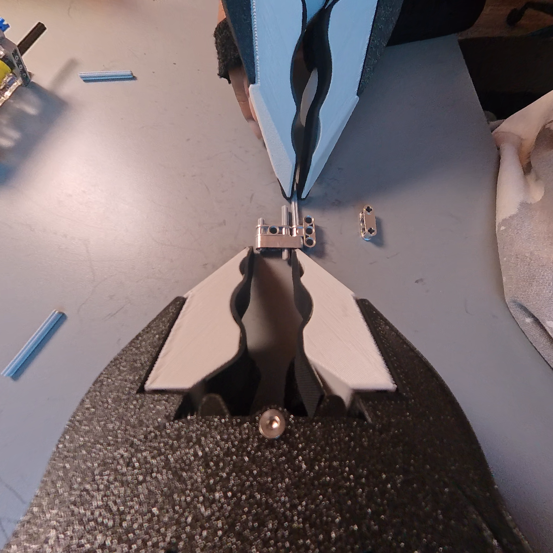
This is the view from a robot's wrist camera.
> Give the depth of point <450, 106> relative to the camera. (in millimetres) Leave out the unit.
200
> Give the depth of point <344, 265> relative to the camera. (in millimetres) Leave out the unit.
157
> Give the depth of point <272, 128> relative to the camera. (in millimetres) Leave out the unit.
134
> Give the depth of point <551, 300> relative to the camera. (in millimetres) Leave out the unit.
132
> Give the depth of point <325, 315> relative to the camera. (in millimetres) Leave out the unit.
87
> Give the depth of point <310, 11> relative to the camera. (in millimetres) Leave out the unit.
127
